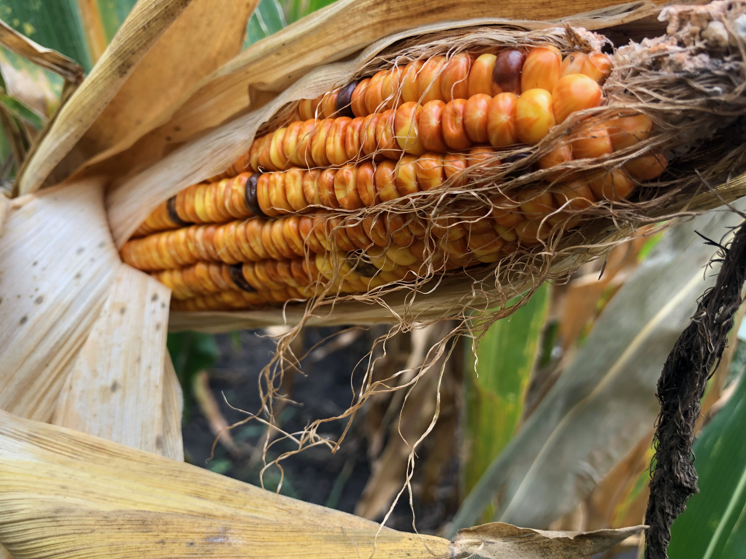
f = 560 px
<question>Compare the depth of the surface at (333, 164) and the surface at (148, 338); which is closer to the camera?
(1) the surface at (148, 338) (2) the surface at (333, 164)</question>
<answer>(2) the surface at (333, 164)</answer>
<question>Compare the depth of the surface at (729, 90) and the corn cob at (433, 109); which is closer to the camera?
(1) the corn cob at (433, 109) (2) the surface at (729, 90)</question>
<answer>(2) the surface at (729, 90)</answer>
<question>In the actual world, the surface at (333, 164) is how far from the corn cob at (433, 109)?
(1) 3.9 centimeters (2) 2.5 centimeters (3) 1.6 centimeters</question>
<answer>(1) 3.9 centimeters</answer>
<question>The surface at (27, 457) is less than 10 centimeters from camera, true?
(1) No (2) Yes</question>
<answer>(1) No</answer>
